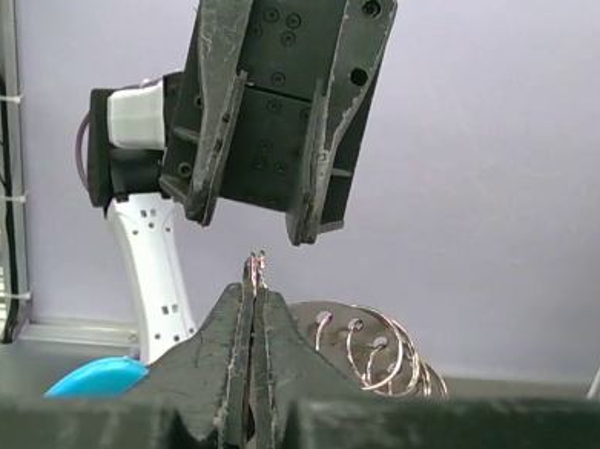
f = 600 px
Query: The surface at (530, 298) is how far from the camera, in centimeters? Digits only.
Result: 92.2
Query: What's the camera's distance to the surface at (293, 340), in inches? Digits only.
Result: 4.2
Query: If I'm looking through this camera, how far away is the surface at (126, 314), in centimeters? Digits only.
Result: 86.2
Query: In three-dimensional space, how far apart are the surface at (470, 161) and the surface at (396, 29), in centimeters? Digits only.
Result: 20.6
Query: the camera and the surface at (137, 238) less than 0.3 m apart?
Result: no
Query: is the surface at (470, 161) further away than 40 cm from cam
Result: yes
